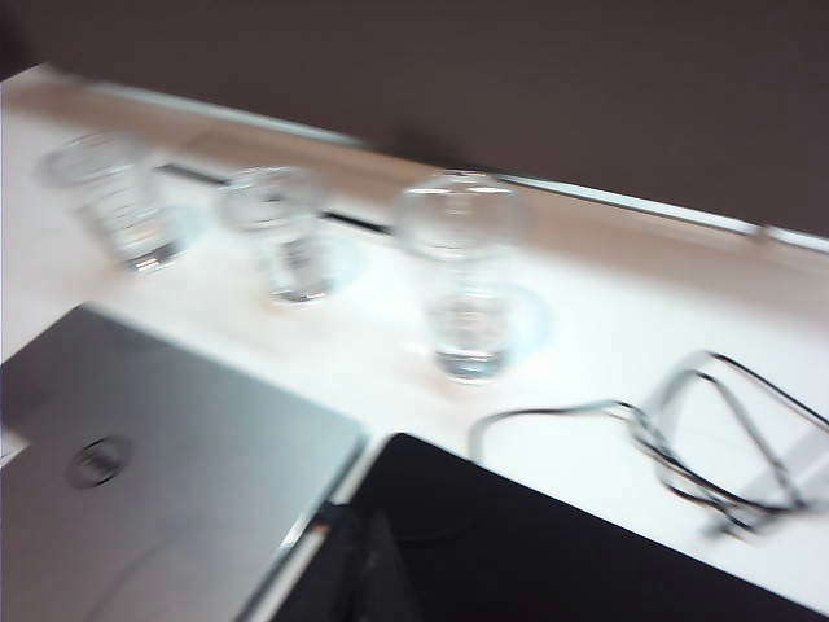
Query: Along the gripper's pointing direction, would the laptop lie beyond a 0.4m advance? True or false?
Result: False
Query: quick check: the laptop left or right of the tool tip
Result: Left
